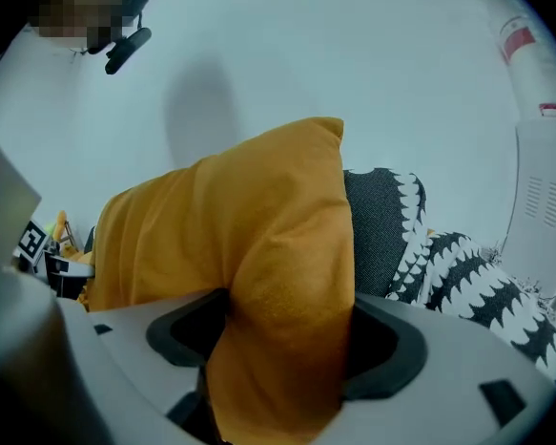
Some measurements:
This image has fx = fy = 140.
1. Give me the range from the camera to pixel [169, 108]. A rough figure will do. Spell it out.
two hundred sixty-two millimetres
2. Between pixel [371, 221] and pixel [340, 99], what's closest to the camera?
pixel [371, 221]
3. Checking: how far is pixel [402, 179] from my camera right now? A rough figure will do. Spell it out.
one hundred eighty-two millimetres
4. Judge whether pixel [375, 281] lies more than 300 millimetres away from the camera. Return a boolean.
false
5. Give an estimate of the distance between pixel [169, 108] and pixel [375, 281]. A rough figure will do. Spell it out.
five hundred seventy-five millimetres
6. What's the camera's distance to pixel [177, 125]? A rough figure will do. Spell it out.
two hundred seventy-five millimetres
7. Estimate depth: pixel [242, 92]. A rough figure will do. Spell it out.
two hundred thirty-three millimetres
